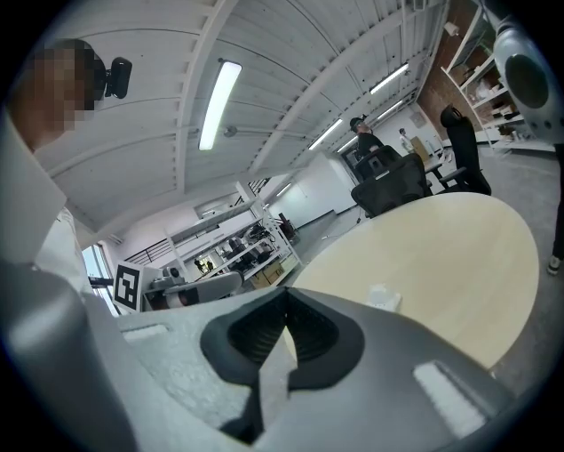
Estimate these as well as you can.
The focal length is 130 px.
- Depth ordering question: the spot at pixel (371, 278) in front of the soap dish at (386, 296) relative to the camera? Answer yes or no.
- no
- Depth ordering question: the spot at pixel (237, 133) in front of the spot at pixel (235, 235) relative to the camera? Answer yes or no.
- yes
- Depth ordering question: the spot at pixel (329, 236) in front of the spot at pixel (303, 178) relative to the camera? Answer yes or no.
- yes
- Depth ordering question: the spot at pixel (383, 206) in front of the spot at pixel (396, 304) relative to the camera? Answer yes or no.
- no
